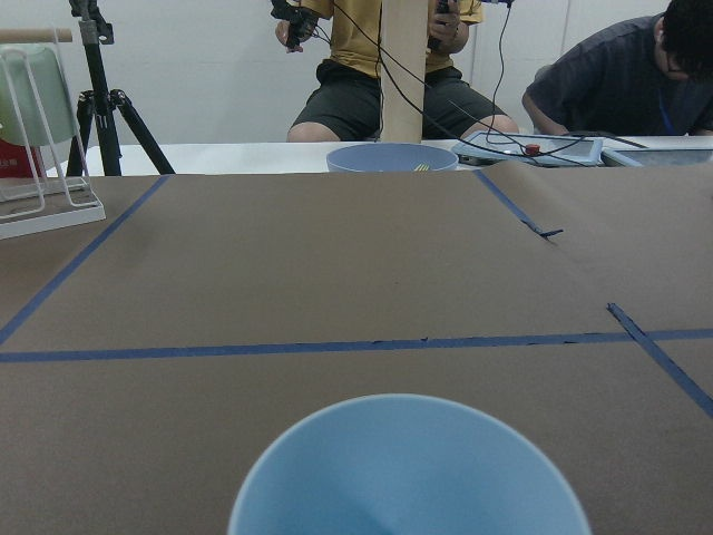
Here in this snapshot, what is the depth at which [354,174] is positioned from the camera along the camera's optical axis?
66.6 centimetres

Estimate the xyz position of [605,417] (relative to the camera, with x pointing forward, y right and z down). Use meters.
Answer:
(0.258, 0.124, 0.073)

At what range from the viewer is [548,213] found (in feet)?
1.731

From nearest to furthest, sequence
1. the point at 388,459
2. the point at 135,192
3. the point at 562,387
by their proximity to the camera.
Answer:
the point at 388,459 → the point at 562,387 → the point at 135,192

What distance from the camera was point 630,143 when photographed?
1233 mm

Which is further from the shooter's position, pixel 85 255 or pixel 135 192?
pixel 135 192

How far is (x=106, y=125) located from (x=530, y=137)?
0.902 m

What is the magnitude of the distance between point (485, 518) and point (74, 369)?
251 millimetres

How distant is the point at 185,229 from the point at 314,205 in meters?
0.136

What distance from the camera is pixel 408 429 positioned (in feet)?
0.481

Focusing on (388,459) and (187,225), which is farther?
(187,225)

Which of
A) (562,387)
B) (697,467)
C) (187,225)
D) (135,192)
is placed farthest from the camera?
(135,192)

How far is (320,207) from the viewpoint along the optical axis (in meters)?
0.549

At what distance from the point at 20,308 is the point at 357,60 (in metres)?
1.419

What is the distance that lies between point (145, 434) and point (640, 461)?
0.755 ft

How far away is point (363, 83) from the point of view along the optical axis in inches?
61.39

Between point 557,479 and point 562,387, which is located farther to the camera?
point 562,387

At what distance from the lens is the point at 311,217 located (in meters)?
0.521

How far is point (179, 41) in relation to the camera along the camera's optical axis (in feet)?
7.451

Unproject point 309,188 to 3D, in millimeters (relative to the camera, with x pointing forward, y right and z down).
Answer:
(607, -56, -96)

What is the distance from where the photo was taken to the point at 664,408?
0.264m

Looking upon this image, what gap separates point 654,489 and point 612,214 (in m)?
0.365

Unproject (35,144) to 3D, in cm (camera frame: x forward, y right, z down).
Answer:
(50.5, -31.5, -12.3)
